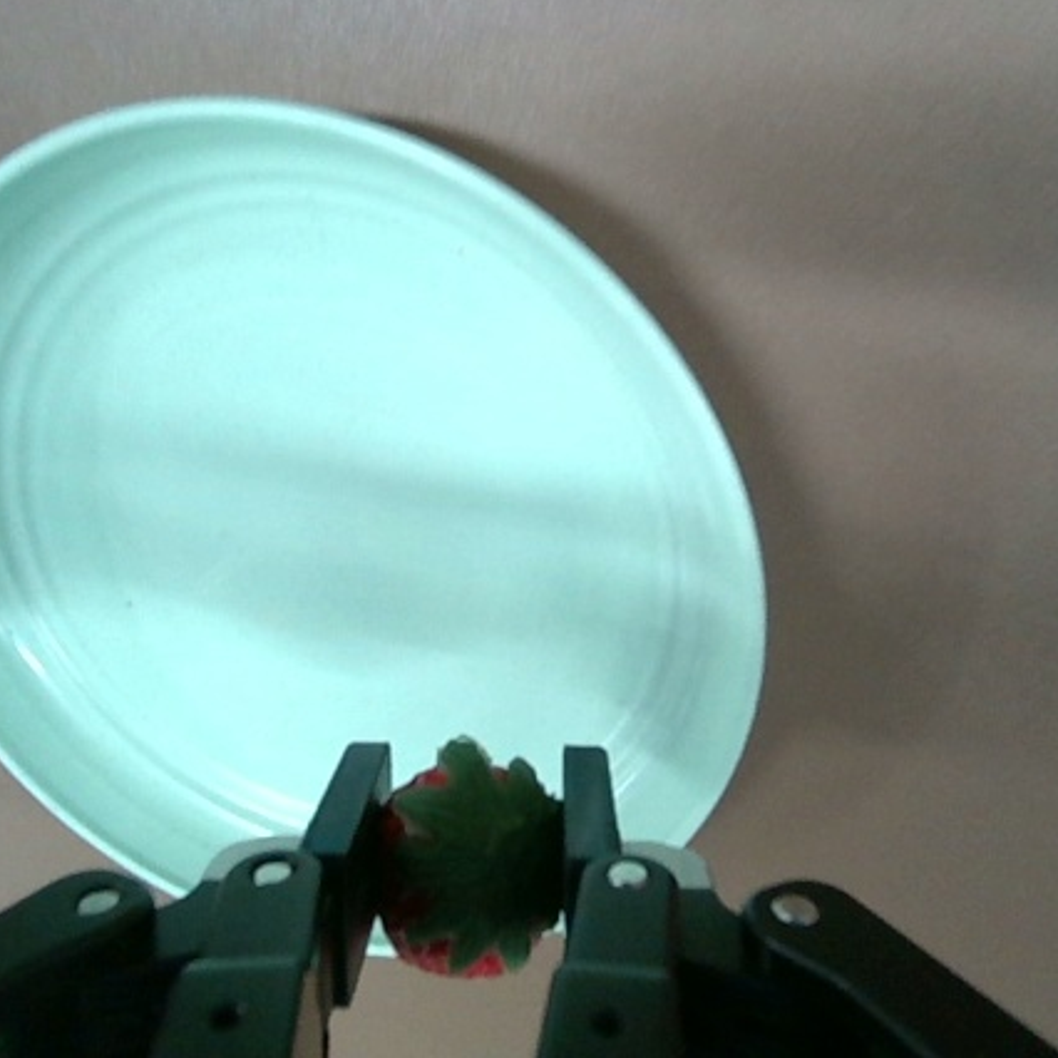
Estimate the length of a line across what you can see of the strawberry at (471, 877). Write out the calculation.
Actual size: about 3.1 cm
Edge pixels: (463, 974), (482, 749)
Size in the image = sqrt((482 - 463)^2 + (974 - 749)^2) = 226 px
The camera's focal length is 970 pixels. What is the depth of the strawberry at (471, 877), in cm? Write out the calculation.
Distance = focal length * actual size / size in the image = 970 * 3.1 / 226 = 13.3 cm
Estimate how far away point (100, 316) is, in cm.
20.8
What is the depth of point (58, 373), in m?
0.216
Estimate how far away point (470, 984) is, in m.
0.273
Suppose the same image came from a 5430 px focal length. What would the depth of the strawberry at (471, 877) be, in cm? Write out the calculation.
Distance = focal length * actual size / size in the image = 5430 * 3.1 / 226 = 74.5 cm
